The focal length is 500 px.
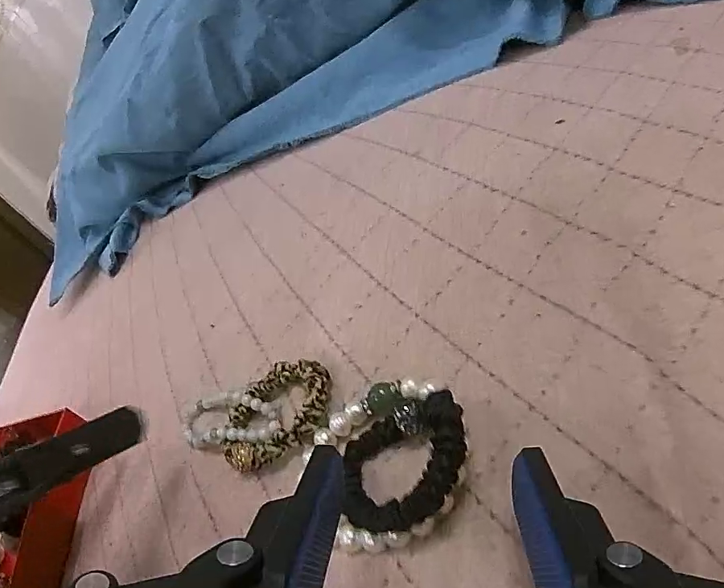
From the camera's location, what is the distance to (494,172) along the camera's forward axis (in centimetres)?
23.0

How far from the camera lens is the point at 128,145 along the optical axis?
511 mm

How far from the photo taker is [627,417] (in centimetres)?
12.5

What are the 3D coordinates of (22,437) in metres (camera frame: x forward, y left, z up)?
(0.335, 0.296, -0.114)

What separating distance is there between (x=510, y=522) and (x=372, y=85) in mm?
345

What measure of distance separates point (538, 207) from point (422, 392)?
0.09 metres

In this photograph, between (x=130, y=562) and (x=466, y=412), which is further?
(x=130, y=562)

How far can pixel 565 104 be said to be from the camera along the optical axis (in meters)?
0.23

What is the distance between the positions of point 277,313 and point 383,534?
15.2 cm

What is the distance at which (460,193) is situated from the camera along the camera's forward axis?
235mm

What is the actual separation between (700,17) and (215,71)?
1.337 feet

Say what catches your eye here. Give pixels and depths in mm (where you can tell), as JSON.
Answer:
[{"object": "white pearl-bead bracelet", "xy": [390, 536]}, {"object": "pink quilted bedspread", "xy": [716, 274], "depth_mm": 130}, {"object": "leopard-print fabric hair tie", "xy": [285, 411]}, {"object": "black fabric hair tie", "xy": [406, 471]}]

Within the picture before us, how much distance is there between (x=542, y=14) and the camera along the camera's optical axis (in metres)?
0.29

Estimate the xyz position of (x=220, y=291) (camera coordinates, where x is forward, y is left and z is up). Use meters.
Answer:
(0.328, 0.097, 0.002)

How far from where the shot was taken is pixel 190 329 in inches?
12.79

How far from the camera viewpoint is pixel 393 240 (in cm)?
24.4

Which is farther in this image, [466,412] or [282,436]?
[282,436]

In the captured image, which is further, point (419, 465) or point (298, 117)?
point (298, 117)
